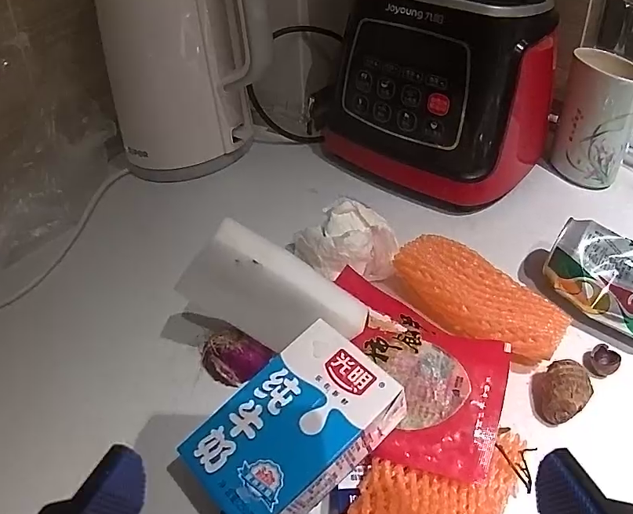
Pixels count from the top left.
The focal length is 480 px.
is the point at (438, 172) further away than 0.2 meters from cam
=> Yes
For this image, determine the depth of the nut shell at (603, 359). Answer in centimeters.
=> About 29.6 centimeters
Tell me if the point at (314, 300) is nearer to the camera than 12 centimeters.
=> No
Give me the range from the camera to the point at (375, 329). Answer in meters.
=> About 0.282 meters
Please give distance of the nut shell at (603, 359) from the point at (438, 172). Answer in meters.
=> About 0.209 meters
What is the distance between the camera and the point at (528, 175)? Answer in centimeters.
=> About 47.6 centimeters
